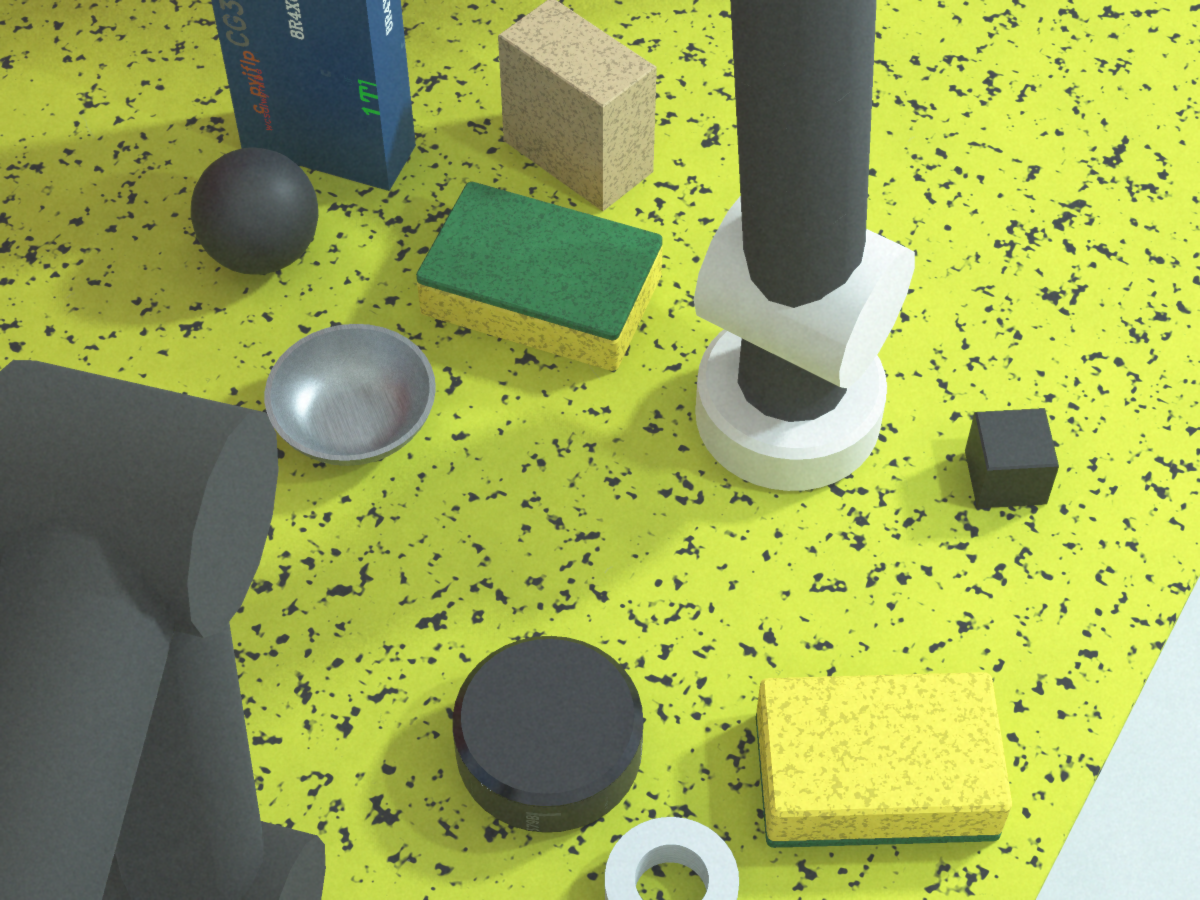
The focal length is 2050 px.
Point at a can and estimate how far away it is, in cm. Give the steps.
Pixel: (548, 733)
Endpoints: (542, 636), (554, 831)
Size in the image = √((554 - 542)² + (831 - 636)²) = 195 px
Actual size ≈ 8.8 cm
Distance = focal length × actual size / size in the image = 2050 × 8.8 / 195 = 92.5 cm
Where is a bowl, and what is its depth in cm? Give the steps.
Pixel: (350, 394)
Endpoints: (265, 395), (434, 395)
Size in the image = 434 - 265 = 169 px
Actual size ≈ 8.4 cm
Distance = focal length × actual size / size in the image = 2050 × 8.4 / 169 = 101.9 cm
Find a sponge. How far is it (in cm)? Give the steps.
Pixel: (540, 275)
Endpoints: (433, 242), (646, 305)
Size in the image = √((646 - 433)² + (305 - 242)²) = 222 px
Actual size ≈ 11.7 cm
Distance = focal length × actual size / size in the image = 2050 × 11.7 / 222 = 108.0 cm
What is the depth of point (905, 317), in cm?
108.5
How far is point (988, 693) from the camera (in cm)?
91.7
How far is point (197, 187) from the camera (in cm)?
106.8
